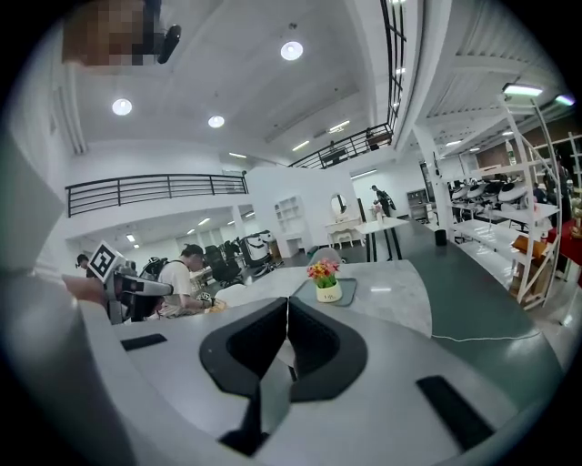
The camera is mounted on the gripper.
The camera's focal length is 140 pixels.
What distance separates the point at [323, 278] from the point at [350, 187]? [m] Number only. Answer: 3.6
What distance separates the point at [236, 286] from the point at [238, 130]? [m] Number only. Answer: 6.6
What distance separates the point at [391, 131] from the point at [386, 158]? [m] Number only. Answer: 1.0
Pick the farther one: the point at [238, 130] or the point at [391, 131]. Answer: point at [238, 130]
